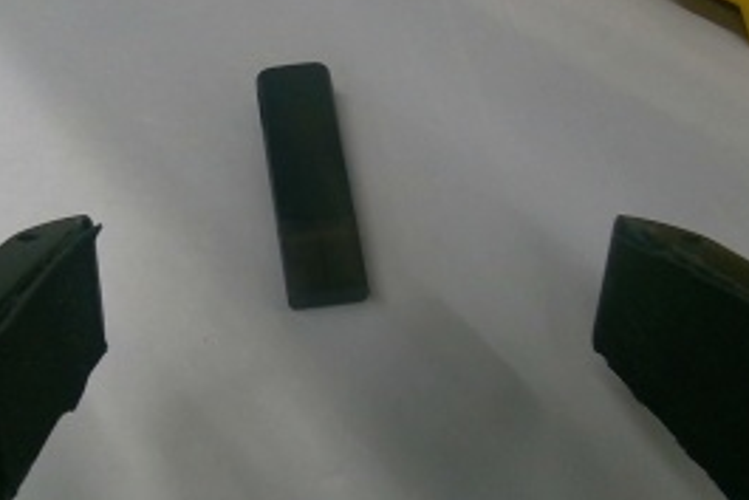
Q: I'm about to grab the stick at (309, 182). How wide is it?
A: Maybe 1.7 centimeters.
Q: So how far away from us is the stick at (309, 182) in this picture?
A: The camera is 12.8 centimeters from the stick at (309, 182).
